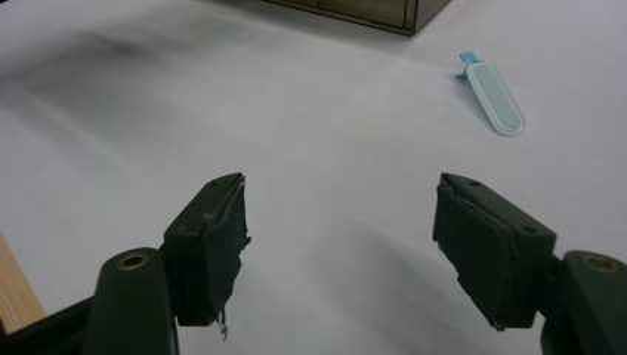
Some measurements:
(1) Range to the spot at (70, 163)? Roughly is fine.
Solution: Depth: 18 cm.
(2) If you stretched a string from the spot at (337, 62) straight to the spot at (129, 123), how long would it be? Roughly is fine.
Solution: About 14 cm apart.
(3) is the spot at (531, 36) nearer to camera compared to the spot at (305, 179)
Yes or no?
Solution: no
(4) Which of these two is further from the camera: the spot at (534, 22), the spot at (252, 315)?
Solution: My answer is the spot at (534, 22).
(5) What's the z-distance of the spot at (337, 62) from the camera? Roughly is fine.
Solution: It's 21 cm away.
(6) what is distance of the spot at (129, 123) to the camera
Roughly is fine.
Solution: Somewhere near 20 cm.
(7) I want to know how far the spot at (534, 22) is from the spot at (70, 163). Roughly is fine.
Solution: Somewhere around 30 cm.
